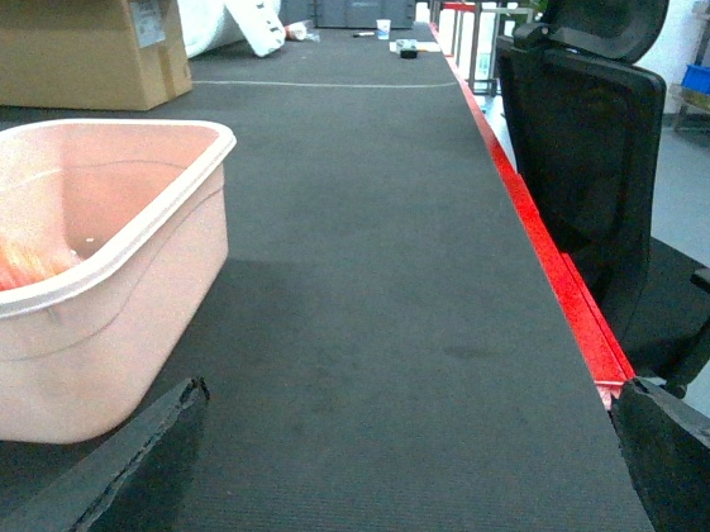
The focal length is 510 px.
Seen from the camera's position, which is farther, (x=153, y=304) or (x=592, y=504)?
(x=153, y=304)

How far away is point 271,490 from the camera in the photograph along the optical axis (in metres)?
0.323

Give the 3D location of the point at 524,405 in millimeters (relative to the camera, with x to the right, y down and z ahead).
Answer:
(129, 107, 382)

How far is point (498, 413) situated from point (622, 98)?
62.0 centimetres

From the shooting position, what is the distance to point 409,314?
1.600ft

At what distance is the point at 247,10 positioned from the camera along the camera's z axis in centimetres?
181.4

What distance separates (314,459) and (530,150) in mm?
922

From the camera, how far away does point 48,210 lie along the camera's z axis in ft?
1.746

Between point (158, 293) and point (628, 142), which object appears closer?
point (158, 293)

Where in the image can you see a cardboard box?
[67, 44]

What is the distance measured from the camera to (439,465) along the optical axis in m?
0.337

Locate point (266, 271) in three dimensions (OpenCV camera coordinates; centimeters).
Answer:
(-9.7, 0.7, 55.9)

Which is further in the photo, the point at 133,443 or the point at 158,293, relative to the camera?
the point at 158,293

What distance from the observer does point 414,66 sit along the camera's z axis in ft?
5.567

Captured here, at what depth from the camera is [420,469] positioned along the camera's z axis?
33.5 centimetres

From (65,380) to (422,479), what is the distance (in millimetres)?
229

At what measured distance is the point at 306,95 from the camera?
132.9 cm

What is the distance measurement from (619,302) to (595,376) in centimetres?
72.8
